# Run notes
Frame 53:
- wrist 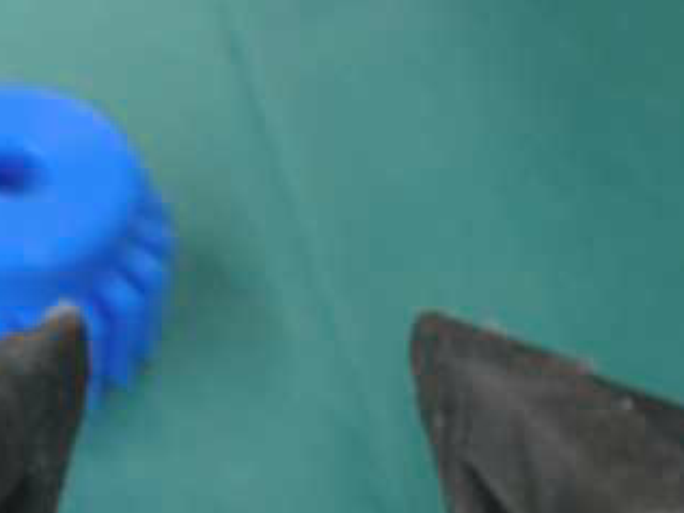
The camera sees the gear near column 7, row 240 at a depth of 0.258 m.
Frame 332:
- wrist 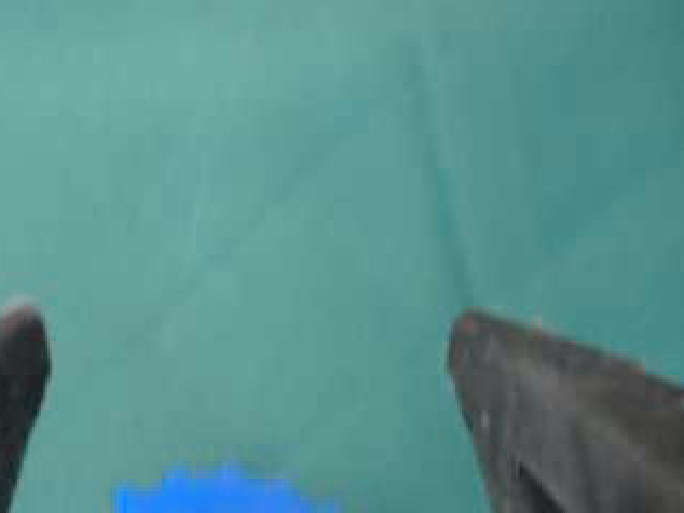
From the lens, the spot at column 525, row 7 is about 0.359 m away.
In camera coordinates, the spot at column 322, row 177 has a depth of 0.322 m.
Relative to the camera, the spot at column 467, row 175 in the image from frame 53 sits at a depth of 0.356 m.
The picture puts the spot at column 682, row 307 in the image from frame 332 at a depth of 0.317 m.
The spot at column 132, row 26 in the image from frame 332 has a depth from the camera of 0.338 m.
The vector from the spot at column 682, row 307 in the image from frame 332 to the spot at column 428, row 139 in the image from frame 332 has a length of 0.069 m.
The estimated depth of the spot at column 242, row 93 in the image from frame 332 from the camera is 0.332 m.
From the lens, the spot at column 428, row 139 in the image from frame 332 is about 0.332 m away.
